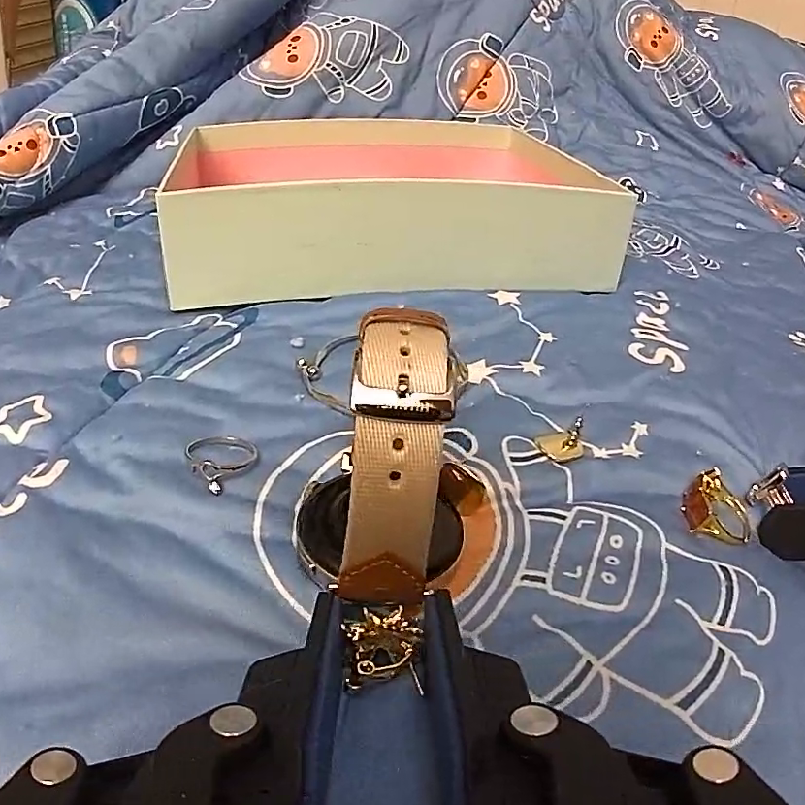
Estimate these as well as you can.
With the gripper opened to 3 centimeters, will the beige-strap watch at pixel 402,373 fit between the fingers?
yes
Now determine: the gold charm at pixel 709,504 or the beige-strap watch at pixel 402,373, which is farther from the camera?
the gold charm
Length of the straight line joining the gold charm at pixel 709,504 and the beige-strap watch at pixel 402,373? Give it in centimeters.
10.2 centimeters
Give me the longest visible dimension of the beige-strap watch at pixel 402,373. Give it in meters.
0.058 meters
